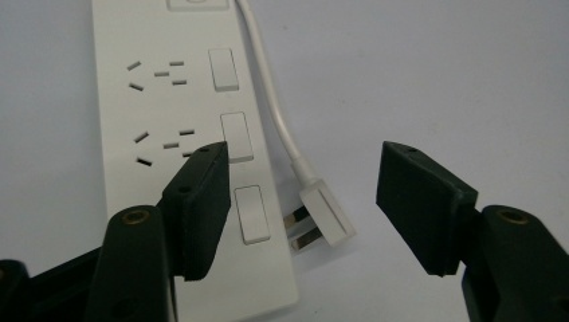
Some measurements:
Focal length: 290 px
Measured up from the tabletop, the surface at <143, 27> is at 2.4 cm.
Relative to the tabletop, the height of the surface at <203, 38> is 2.4 cm.
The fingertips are 7.7 cm off the tabletop.
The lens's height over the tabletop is 18.0 cm.
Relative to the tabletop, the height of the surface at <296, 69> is 0.0 cm.
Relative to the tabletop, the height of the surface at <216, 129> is 2.4 cm.
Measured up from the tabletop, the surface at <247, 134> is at 2.5 cm.
